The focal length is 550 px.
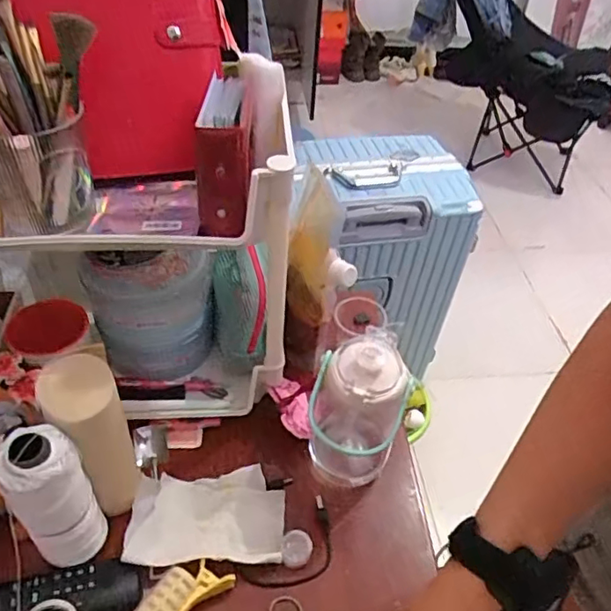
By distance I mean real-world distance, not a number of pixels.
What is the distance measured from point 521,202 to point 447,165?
4.074 feet

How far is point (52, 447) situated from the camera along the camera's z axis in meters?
0.41

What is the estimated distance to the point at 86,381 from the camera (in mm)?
445

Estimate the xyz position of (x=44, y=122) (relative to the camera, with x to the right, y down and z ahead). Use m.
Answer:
(-0.213, -0.149, 0.451)

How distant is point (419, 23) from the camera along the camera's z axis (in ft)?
7.29

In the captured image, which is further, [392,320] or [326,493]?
[392,320]

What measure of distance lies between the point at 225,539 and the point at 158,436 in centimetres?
12.7

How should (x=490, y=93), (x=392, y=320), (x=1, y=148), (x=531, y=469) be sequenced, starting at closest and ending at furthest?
(x=531, y=469) → (x=1, y=148) → (x=392, y=320) → (x=490, y=93)

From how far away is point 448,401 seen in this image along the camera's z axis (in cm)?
152.5

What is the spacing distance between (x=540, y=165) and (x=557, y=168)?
0.309ft

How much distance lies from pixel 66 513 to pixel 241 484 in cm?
17.0

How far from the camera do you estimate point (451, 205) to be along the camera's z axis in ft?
3.50

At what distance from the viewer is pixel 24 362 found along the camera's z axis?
1.783ft

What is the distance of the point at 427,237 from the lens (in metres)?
1.10

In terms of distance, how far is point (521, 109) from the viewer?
2374 millimetres

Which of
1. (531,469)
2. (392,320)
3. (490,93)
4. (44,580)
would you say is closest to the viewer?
(531,469)

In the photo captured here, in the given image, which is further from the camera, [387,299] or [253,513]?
[387,299]

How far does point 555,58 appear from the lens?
7.566 feet

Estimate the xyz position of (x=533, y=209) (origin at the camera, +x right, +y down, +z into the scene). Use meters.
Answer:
(0.915, -0.384, 2.222)

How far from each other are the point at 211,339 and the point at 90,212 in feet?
0.75

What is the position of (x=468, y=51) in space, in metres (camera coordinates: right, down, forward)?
(0.650, -1.011, 2.200)

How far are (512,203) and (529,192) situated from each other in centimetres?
16.5

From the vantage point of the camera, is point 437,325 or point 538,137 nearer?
point 437,325
